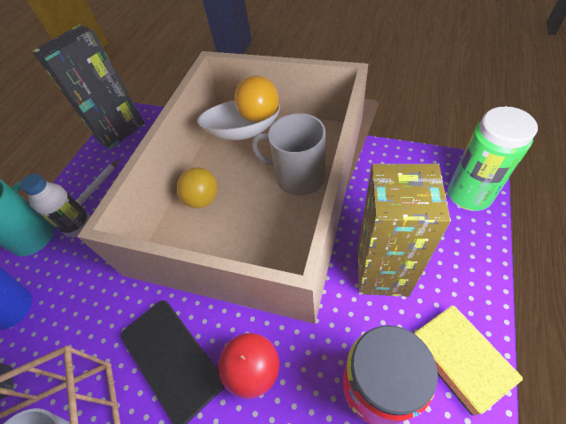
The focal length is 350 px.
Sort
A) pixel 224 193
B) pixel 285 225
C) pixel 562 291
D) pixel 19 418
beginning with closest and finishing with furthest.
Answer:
pixel 19 418
pixel 285 225
pixel 224 193
pixel 562 291

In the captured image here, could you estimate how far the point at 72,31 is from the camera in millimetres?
576

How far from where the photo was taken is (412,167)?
36.0cm

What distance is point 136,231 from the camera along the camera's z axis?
0.532m

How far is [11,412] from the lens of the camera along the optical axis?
0.442 metres

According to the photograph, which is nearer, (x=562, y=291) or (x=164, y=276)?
(x=164, y=276)

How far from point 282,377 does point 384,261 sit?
0.635ft

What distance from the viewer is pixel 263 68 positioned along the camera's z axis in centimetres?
62.6

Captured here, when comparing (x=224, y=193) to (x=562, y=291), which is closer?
(x=224, y=193)

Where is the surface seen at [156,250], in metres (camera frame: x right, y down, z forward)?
(-0.150, 0.045, 0.419)

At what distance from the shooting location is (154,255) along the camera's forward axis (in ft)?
1.380

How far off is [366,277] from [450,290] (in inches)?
5.18

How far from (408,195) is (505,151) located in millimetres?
188

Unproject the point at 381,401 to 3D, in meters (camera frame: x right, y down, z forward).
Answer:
(0.086, 0.165, 0.308)

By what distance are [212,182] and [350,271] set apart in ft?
0.829

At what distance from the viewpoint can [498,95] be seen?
2.019 m

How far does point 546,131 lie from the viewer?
1.839m

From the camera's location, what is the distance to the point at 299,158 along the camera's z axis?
514 mm

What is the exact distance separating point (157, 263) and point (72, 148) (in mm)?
2057

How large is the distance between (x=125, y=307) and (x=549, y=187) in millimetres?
1872

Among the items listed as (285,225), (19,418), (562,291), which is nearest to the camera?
(19,418)

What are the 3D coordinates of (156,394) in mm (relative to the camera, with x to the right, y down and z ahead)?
(-156, 224, 436)

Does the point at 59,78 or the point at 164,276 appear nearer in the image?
the point at 164,276
